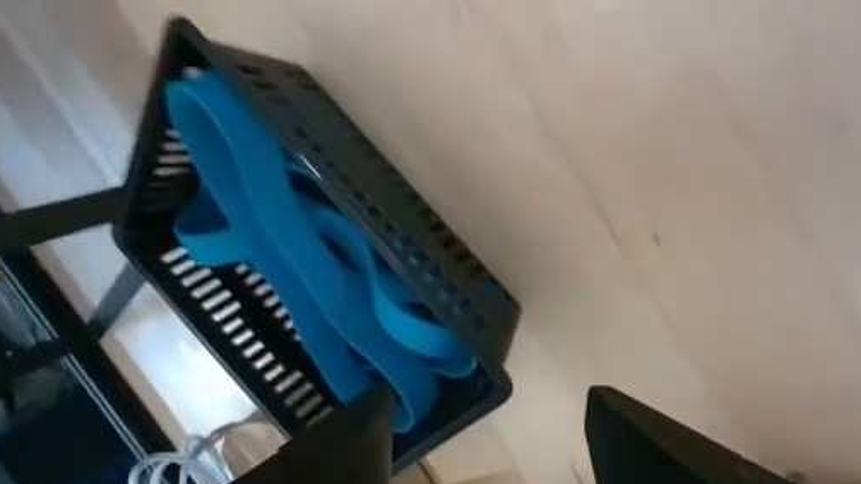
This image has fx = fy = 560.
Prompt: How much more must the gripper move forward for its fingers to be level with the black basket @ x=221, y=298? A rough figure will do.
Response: The black basket @ x=221, y=298 is 15 centimeters ahead.

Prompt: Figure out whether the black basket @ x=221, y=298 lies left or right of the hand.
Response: Left for the black basket @ x=221, y=298.

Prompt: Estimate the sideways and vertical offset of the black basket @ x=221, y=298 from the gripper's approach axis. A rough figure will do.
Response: It's 11 centimeters left and 3 centimeters down in the gripper's frame.

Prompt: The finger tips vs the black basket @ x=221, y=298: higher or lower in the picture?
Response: In the picture, the finger tips appear lower than the black basket @ x=221, y=298.

